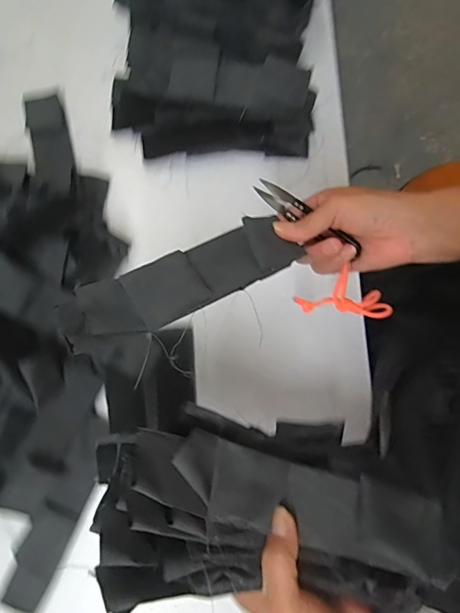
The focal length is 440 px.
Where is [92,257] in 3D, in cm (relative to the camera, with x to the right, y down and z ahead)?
(-14.1, -5.0, 42.8)

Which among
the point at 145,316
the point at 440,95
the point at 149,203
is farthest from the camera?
the point at 440,95

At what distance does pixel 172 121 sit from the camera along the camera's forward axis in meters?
0.484

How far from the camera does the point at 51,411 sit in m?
0.429

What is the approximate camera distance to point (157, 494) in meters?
0.262

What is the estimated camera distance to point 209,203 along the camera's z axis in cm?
50.4

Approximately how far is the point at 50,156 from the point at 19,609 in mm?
480

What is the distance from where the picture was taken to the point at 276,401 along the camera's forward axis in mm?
476

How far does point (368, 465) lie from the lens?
33.3 centimetres

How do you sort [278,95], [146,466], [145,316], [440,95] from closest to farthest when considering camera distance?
1. [146,466]
2. [145,316]
3. [278,95]
4. [440,95]

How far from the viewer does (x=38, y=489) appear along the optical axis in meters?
0.425

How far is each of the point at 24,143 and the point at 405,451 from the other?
0.506 metres

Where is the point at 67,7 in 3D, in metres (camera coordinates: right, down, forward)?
(-0.216, -0.397, 0.531)

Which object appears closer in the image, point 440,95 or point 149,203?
point 149,203

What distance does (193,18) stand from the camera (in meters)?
0.460

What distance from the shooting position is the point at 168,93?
466mm

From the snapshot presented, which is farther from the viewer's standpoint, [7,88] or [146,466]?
[7,88]

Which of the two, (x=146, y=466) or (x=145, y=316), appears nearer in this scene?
(x=146, y=466)

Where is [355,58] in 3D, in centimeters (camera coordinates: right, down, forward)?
(38.4, -77.3, 135.1)

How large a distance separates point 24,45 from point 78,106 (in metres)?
0.118

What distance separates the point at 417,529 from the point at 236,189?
1.191 feet

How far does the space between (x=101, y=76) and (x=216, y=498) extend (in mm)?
503

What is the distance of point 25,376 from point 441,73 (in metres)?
1.521
